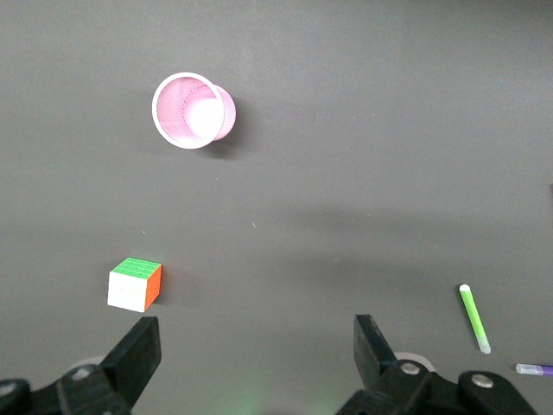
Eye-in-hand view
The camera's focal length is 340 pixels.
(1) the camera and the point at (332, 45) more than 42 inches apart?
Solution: No.
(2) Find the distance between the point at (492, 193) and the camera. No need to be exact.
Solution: Depth: 20 inches.
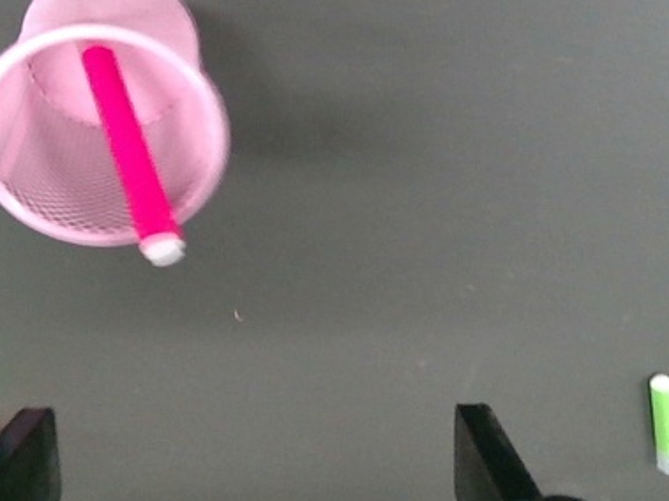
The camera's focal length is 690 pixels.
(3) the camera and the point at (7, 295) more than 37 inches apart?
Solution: No.
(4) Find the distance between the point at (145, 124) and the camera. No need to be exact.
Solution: Depth: 14 inches.
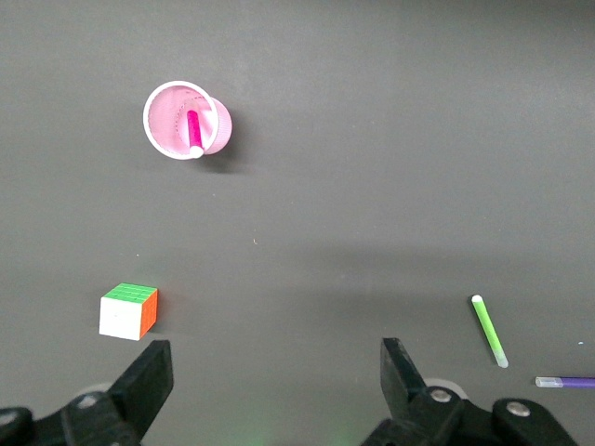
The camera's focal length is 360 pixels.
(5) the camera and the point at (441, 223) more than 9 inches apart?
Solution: Yes.
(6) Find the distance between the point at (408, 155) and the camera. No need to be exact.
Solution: Depth: 20 inches.
